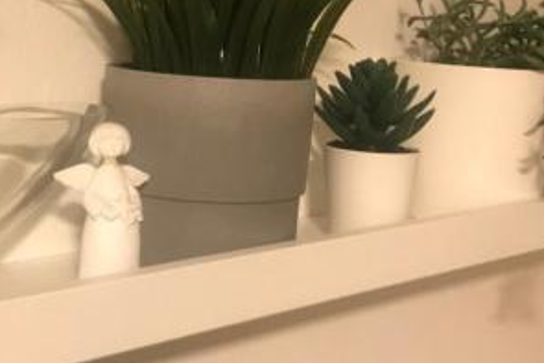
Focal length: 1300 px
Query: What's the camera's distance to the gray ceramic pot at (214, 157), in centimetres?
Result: 64.1
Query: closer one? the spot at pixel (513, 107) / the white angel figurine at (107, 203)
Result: white angel figurine at (107, 203)
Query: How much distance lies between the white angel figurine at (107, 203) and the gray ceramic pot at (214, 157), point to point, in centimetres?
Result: 5.8
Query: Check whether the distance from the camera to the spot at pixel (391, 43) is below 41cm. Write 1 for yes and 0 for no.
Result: 0
